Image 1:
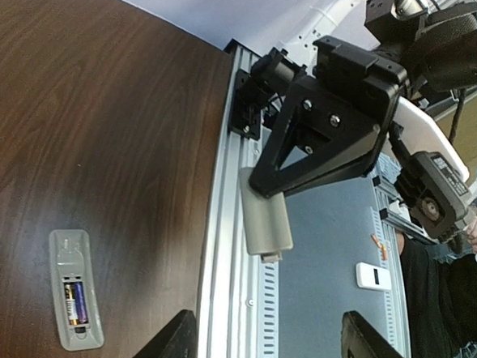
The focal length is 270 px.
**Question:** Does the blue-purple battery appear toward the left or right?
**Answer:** left

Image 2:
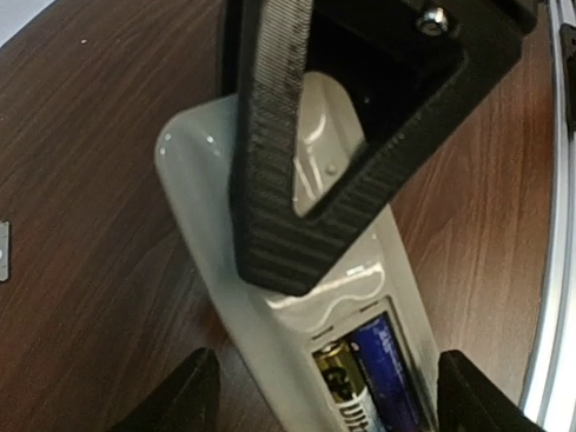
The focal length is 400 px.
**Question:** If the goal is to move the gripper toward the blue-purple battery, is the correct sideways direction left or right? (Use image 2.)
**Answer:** right

